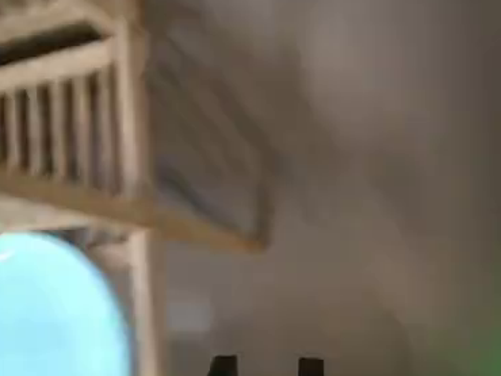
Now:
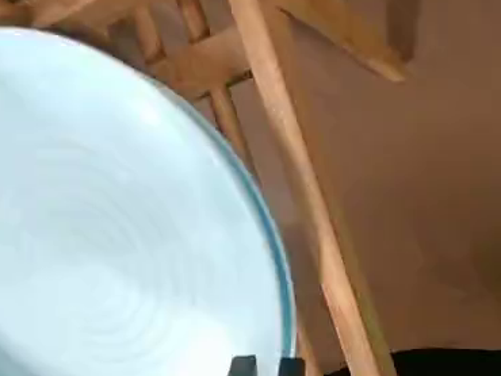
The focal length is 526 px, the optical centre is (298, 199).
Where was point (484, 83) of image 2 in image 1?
[314, 270]
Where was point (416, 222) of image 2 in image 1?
[271, 351]
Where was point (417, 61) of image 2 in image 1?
[272, 249]
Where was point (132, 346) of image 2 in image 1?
out of view
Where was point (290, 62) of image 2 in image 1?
[153, 268]
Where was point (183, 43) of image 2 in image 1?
[107, 242]
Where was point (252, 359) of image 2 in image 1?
on the gripper
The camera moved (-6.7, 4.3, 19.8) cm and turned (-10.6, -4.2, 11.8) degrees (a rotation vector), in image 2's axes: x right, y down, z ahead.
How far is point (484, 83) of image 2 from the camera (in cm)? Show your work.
Same point in image 1: (314, 270)
Lens distortion: small
Corrected for the turn = (314, 270) rotated by (10.6, 4.2, -11.8) degrees = (357, 164)
Parallax in x = 357 - 484 = -127 px
Pixels from centre = 357 - 298 = 59 px
Depth = (focal length · move right - pixels from centre · move ahead) / parallax = (526 · (-6.7) - 59 · 19.8) / (-127) = (-3524.2 - 1168.2) / (-127) = -4692.4 / (-127) = 36.9 cm
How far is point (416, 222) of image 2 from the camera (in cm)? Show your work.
Same point in image 1: (271, 351)
Lens distortion: small
Corrected for the turn = (271, 351) rotated by (10.6, 4.2, -11.8) degrees = (330, 249)
Parallax in x = 330 - 416 = -86 px
Pixels from centre = 330 - 298 = 32 px
Depth = (focal length · move right - pixels from centre · move ahead) / parallax = (526 · (-6.7) - 32 · 19.8) / (-86) = (-3524.2 - 633.6) / (-86) = -4157.8 / (-86) = 48.3 cm
